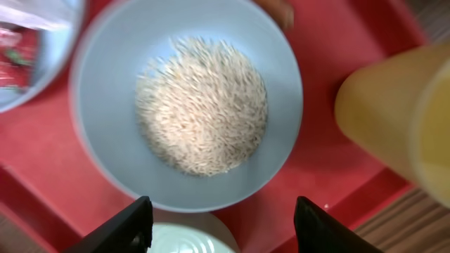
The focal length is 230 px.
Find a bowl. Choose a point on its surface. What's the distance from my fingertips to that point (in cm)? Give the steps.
Where the fingertips would meet: at (223, 208), depth ~ 9.5 cm
Bowl: at (131, 31), depth ~ 12.3 cm
Forward = object depth - fingertip depth = 12.3 - 9.5 = 2.8 cm
Right of the fingertips ~ -5.0 cm
Down from the fingertips ~ -8.6 cm
Straight-line distance = sqrt(forward**2 + right**2 + down**2) = sqrt(2.8**2 + (-5.0)**2 + (-8.6)**2) = 10.3 cm
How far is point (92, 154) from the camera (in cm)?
12.2
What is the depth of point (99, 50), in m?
0.117
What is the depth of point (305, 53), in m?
0.156
